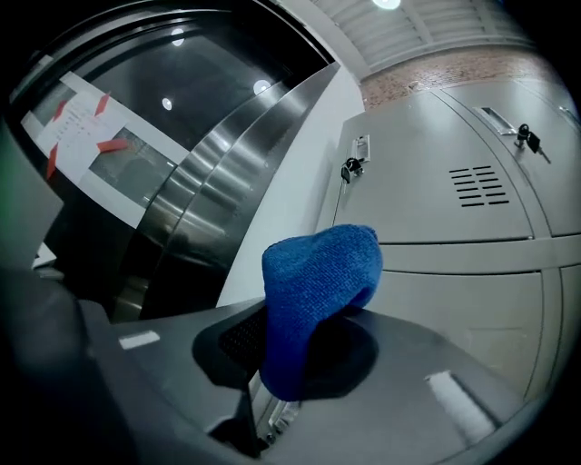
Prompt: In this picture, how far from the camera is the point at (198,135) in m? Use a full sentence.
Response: In this image, the depth of the point at (198,135) is roughly 0.308 metres.

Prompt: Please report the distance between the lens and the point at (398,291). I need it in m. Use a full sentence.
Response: From the viewpoint of this photo, the point at (398,291) is 0.110 metres away.

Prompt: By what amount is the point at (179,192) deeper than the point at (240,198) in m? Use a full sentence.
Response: The point at (179,192) sits deeper in the scene than the point at (240,198), by 0.113 metres.

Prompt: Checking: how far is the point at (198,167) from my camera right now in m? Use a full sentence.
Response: Seen from the camera, the point at (198,167) lies at a depth of 0.309 metres.

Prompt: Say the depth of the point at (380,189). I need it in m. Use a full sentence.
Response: From the viewpoint of this photo, the point at (380,189) is 0.182 metres away.

